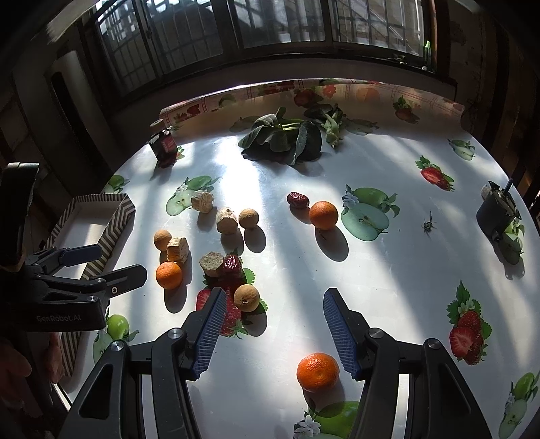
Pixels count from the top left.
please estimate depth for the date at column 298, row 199 Maybe 23.8 cm.
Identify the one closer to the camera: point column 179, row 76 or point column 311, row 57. The closer one is point column 311, row 57.
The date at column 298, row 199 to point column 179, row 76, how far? ~109.4 cm
